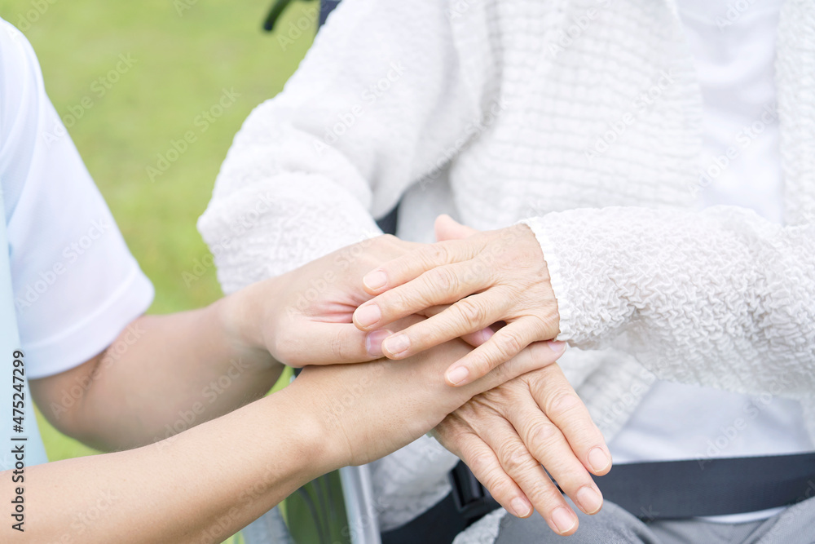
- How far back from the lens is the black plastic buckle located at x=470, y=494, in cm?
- 72.7 centimetres
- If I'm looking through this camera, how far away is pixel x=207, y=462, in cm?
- 59.1 centimetres
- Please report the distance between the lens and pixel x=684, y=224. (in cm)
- 65.4 centimetres
